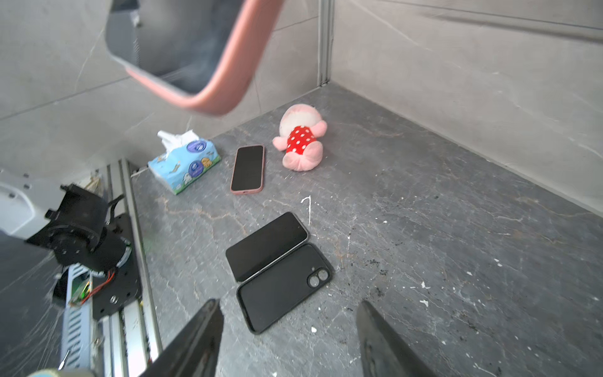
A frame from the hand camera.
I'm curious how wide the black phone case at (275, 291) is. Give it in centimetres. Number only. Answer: 7.2
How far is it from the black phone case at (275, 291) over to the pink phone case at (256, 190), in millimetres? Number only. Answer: 204
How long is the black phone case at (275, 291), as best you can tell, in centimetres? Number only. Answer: 15.2
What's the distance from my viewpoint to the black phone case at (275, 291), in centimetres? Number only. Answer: 33.7
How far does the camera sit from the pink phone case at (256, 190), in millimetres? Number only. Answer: 466
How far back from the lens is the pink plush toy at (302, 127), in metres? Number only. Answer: 0.493
